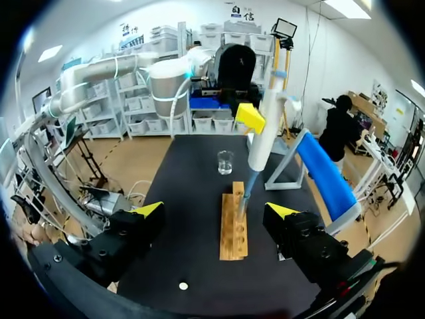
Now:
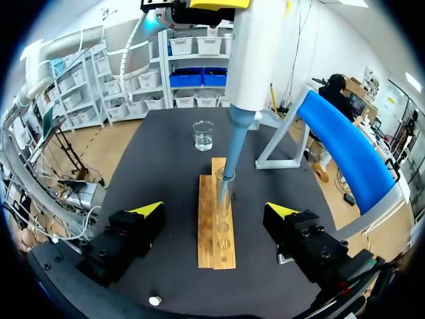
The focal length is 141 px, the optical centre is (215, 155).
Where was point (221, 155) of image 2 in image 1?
[240, 180]
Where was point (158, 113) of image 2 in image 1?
[184, 138]
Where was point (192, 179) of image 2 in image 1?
[216, 196]
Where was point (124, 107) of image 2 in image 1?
[144, 124]
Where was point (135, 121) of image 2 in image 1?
[155, 138]
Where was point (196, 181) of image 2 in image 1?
[219, 197]
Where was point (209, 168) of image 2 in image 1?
[230, 188]
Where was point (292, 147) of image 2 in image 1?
[295, 171]
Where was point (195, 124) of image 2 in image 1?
[219, 153]
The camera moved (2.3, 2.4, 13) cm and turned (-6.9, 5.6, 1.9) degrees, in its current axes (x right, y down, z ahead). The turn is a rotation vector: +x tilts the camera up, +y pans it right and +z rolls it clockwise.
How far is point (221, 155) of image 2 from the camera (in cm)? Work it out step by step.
Match in image 1: (240, 180)
Lens distortion: small
Without the rotation = (240, 180) rotated by (6.9, -5.6, -1.9) degrees = (226, 162)
Disparity in y = 162 - 155 = 7 px, too small to triangulate
Depth by eye ≈ 46.0 cm
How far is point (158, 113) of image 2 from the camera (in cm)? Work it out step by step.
Match in image 1: (184, 138)
Lens distortion: too large to triangulate
Depth by eye ≈ 66.4 cm
